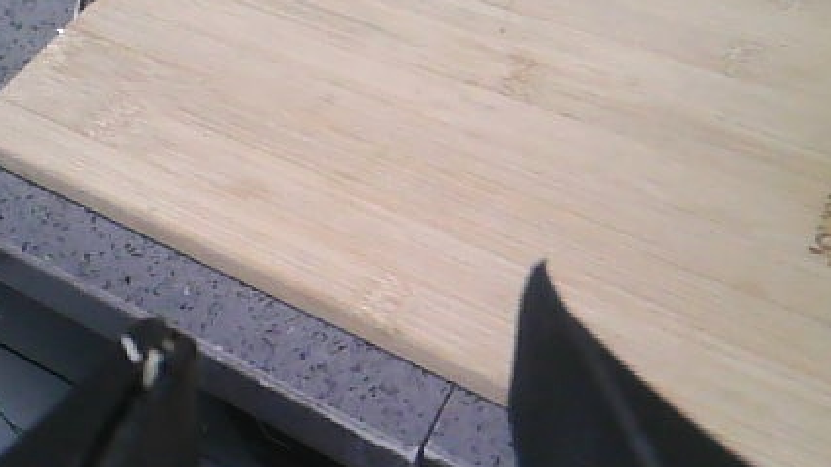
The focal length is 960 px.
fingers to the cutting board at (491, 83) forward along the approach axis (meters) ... 0.26
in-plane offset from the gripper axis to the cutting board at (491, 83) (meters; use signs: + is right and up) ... +0.06, -0.05
